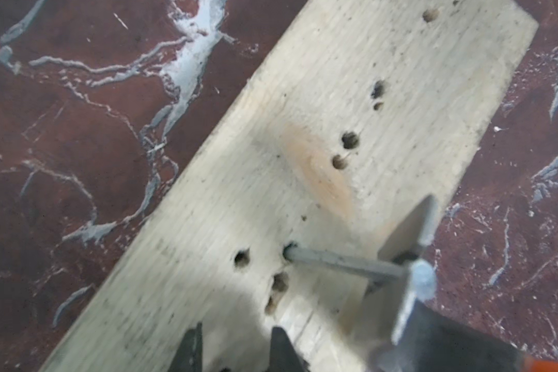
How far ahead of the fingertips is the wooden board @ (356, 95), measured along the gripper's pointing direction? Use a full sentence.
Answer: The along-axis distance from the fingertips to the wooden board @ (356, 95) works out to 52 mm.
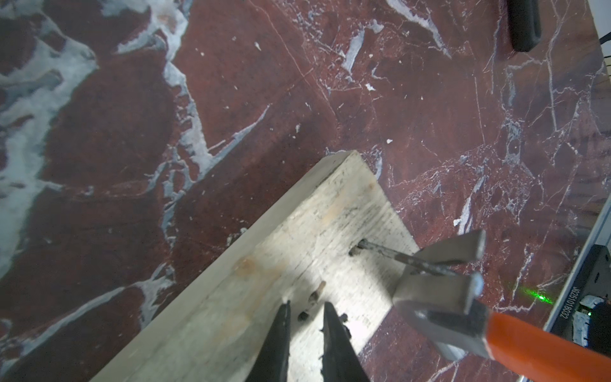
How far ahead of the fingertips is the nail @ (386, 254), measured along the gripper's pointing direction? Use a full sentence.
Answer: The along-axis distance from the fingertips to the nail @ (386, 254) works out to 19 mm.
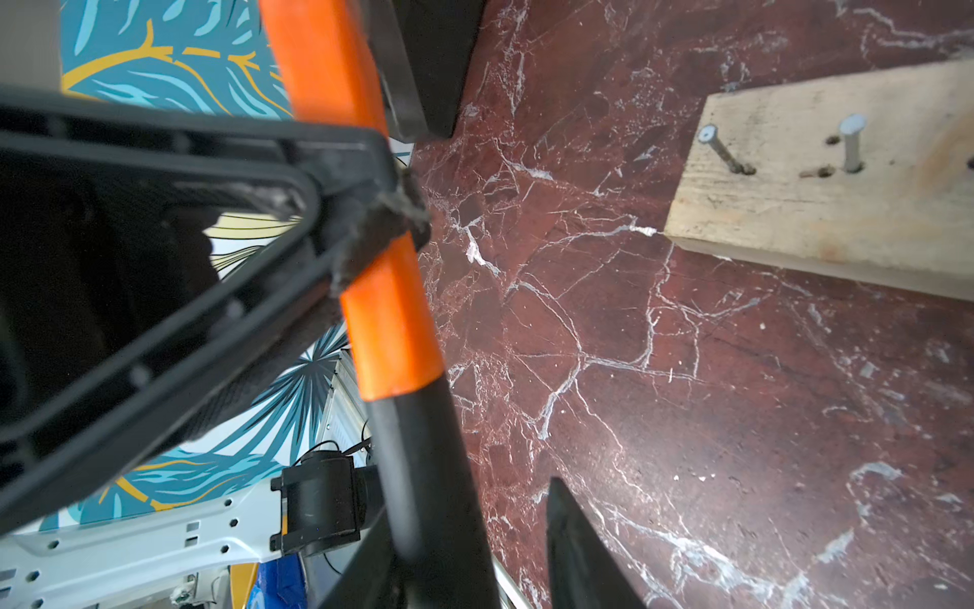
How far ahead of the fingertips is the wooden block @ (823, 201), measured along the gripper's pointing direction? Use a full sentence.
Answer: The along-axis distance from the fingertips to the wooden block @ (823, 201) works out to 100 mm.
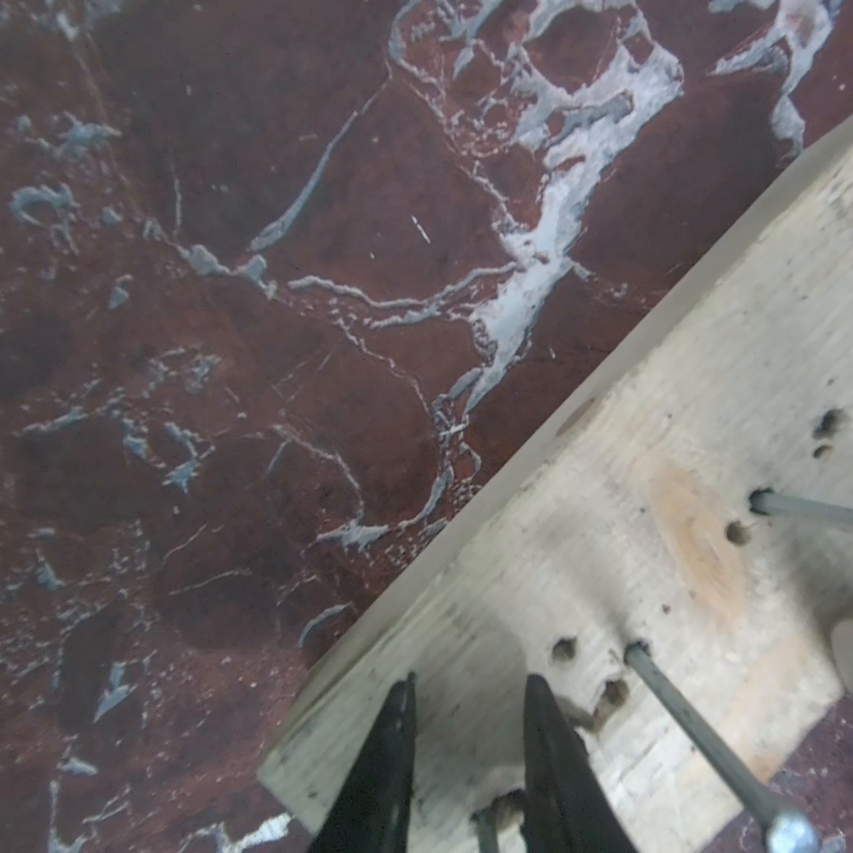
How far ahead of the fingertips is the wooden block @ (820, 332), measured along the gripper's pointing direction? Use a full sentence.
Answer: The along-axis distance from the fingertips to the wooden block @ (820, 332) works out to 36 mm.
